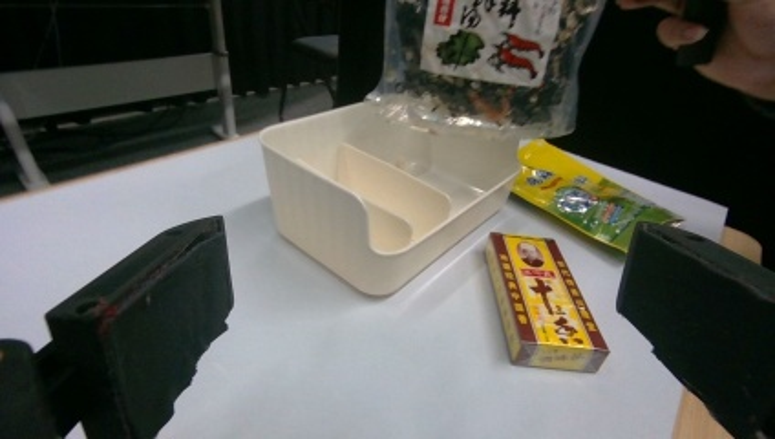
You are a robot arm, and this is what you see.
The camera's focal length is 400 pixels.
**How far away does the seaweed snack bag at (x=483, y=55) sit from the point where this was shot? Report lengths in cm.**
Roughly 30.7 centimeters from the viewpoint.

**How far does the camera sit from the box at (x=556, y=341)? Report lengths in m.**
It's about 0.253 meters away.

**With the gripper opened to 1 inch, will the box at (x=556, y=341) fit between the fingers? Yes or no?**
No

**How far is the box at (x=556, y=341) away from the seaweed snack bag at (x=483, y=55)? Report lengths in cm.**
It comes to 21.4 centimeters.

